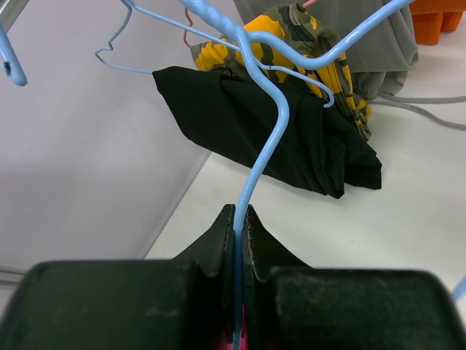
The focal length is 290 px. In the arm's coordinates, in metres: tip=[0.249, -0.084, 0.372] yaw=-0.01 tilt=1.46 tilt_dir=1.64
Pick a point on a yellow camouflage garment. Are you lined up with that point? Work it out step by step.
Yellow camouflage garment: at (320, 44)
Where the gripper would land if it went straight down: (395, 299)
Gap right in the picture ≈ 0.044 m, after correcting for the viewing angle (in raw pixels, the point is left of the landing spot)
Gap up in the picture ≈ 0.208 m
Picture right, in the arm's axes = (cos(yaw), sin(yaw)) = (cos(-0.01), sin(-0.01)) = (1.000, -0.010)
Picture up, in the arm's axes = (-sin(yaw), cos(yaw)) = (0.010, 1.000)
Move = gap right × picture right + gap up × picture up = 0.044 × (1.000, -0.010) + 0.208 × (0.010, 1.000) = (0.046, 0.208) m
New position = tip + move = (0.249, -0.084) + (0.046, 0.208) = (0.295, 0.124) m
Distance to move = √(0.046² + 0.208²) = 0.213 m
Lined up (within 0.02 m)? 0.213 ≥ 0.02, so no
